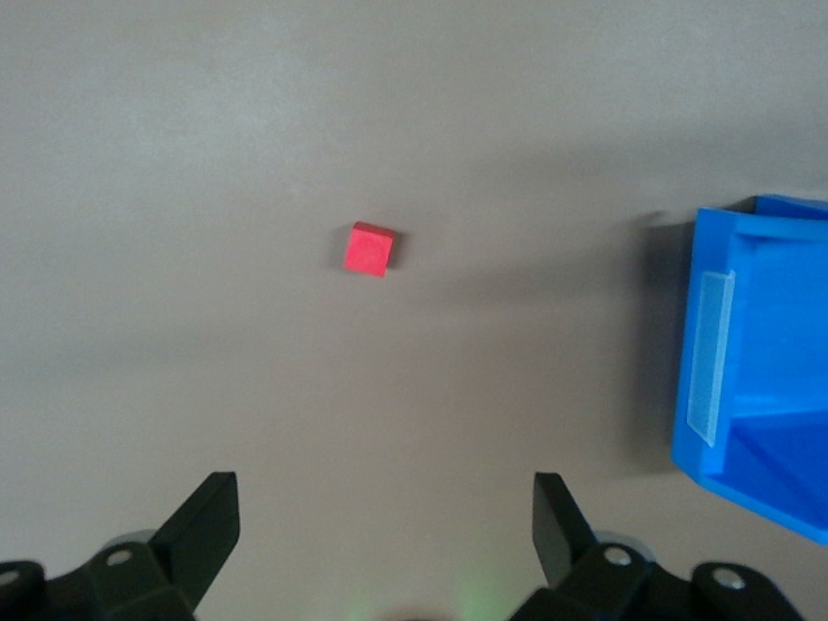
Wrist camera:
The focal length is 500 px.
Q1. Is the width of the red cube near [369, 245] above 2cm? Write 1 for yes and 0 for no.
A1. 1

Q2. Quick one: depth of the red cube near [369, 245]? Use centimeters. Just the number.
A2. 40.9

